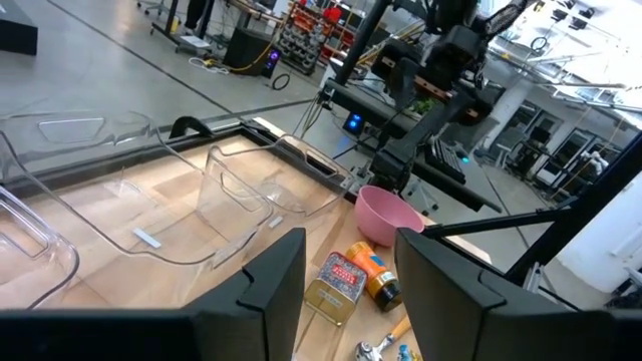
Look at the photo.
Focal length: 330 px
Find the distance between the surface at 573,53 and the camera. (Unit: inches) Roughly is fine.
174 in.

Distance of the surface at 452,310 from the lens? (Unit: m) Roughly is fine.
0.07 m.

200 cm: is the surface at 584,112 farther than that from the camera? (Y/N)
Y.

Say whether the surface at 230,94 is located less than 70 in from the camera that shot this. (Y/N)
N.

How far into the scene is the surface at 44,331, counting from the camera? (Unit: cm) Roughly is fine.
3 cm.

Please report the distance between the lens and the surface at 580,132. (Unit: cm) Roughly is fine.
451 cm.

